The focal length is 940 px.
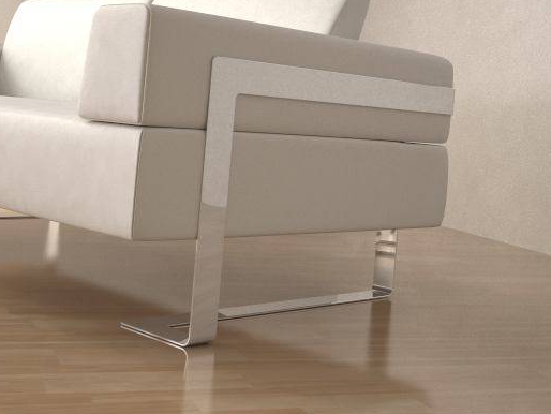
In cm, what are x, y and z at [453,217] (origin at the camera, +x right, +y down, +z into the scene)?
(74, 4, 393)

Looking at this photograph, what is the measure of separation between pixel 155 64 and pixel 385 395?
63cm

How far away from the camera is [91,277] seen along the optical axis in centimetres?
223

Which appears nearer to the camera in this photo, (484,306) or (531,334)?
(531,334)

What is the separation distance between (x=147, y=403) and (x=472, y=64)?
2.79 m

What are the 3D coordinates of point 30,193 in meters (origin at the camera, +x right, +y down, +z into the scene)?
(-0.45, -0.03, 1.74)

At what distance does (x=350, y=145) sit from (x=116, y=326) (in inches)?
22.6

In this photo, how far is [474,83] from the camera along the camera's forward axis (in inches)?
150

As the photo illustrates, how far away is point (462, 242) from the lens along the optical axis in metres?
3.48

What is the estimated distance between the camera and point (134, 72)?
60.2 inches

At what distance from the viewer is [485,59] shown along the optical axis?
3731 millimetres

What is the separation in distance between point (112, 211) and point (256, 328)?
43 cm

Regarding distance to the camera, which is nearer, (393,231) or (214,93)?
(214,93)

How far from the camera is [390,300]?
224 cm

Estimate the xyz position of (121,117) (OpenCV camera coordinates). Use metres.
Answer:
(-0.26, -0.15, 1.56)

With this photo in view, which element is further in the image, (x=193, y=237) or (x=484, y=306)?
(x=484, y=306)

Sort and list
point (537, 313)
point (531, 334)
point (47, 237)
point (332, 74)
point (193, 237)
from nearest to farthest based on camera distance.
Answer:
1. point (193, 237)
2. point (332, 74)
3. point (531, 334)
4. point (537, 313)
5. point (47, 237)

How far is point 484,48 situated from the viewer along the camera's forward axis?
3.74 m

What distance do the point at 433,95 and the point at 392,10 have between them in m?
2.51

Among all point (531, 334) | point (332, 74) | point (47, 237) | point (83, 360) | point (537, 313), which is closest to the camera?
point (83, 360)

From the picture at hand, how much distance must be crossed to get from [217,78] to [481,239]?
223 cm

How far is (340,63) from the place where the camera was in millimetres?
1853

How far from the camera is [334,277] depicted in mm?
2510
